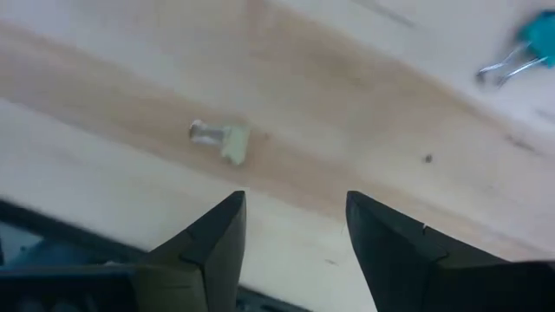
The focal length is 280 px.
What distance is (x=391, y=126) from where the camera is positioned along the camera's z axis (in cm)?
11.0

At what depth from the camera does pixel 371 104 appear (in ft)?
0.35

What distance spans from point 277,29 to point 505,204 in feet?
0.40

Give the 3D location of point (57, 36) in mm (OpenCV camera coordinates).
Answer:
(-83, -46, 107)

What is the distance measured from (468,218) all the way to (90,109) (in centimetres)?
17.4

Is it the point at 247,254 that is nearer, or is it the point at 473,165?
the point at 473,165

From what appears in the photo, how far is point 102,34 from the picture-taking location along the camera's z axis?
10.5 cm

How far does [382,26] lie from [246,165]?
2.95 inches

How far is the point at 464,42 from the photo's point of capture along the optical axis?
0.305 feet

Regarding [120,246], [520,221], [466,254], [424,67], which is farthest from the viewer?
[120,246]

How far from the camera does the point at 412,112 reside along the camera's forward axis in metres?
0.11

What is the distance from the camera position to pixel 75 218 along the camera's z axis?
15.6 centimetres

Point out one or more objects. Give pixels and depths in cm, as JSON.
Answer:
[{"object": "small teal binder clip", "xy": [520, 48], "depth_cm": 9.2}, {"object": "pale clip", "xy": [220, 138], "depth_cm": 12.1}]

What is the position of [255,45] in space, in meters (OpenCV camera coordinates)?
(-0.007, -0.040, 0.101)

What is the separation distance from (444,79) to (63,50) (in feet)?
0.47

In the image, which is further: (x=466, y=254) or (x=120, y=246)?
(x=120, y=246)

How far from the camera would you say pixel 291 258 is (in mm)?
152

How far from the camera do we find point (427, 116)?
0.349 feet
